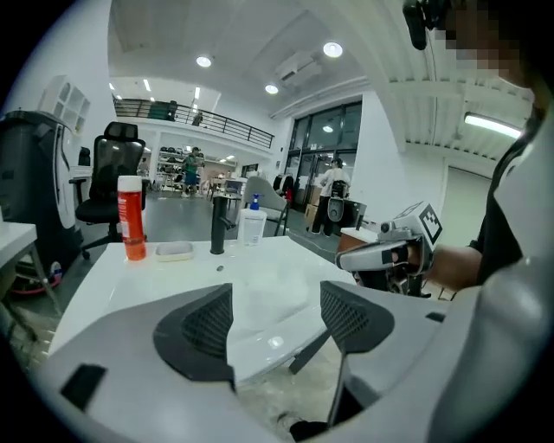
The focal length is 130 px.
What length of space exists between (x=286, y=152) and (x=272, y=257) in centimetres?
629.4

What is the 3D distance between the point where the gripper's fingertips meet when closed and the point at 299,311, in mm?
185

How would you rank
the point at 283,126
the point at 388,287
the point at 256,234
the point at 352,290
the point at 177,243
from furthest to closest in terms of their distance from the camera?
the point at 283,126 > the point at 256,234 > the point at 177,243 > the point at 388,287 > the point at 352,290

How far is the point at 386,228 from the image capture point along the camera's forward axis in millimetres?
196

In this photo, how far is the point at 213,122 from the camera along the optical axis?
4.514 metres

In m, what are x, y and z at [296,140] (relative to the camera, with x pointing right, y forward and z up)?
(0.832, 5.562, 3.697)

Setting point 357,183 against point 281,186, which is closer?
point 357,183

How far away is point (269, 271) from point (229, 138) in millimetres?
6408

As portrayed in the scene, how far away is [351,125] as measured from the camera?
3582 millimetres

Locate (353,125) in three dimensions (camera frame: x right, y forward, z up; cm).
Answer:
(255.8, 354.0, 319.8)

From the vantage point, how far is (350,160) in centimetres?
374.9

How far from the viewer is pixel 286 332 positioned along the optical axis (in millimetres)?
178

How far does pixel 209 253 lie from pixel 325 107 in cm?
625.4

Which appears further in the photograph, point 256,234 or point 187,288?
point 256,234

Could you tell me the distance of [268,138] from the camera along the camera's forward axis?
622.3 cm

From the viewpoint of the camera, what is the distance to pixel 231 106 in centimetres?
472.3

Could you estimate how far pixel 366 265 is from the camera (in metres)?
0.151

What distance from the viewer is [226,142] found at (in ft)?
16.749

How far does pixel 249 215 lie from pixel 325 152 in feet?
16.594

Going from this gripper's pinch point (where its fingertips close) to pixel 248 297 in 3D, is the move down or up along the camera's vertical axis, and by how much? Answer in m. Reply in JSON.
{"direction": "down", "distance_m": 0.114}

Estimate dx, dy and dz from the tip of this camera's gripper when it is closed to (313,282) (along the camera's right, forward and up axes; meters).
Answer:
(0.088, 0.222, -0.121)

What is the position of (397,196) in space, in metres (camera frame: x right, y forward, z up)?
(2.860, 2.476, 0.538)

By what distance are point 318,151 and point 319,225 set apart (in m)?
3.484

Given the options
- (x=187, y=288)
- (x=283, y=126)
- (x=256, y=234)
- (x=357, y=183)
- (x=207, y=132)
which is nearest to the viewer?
(x=187, y=288)

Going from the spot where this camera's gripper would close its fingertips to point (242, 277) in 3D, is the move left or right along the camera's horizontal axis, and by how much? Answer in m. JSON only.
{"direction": "left", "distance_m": 0.099}

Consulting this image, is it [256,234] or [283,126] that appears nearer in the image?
[256,234]

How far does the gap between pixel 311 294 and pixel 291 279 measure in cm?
6.9
